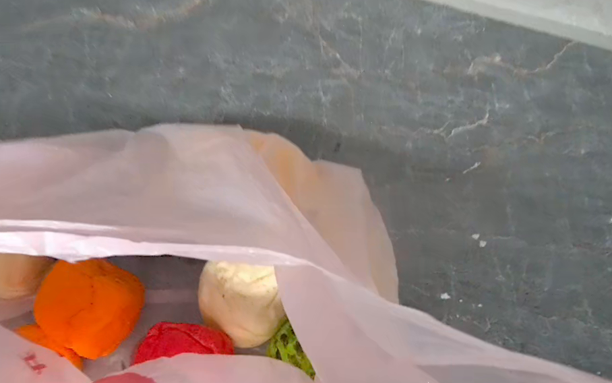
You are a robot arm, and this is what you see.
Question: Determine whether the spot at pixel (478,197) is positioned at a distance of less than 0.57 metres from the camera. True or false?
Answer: true

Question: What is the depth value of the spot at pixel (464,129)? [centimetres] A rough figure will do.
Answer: 41 centimetres

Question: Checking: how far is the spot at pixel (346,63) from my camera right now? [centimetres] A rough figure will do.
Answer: 43 centimetres

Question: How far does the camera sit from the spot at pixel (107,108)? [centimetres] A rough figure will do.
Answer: 39 centimetres

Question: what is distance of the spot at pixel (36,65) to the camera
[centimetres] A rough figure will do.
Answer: 41 centimetres

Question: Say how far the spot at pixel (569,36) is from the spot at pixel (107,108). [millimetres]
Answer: 424 millimetres

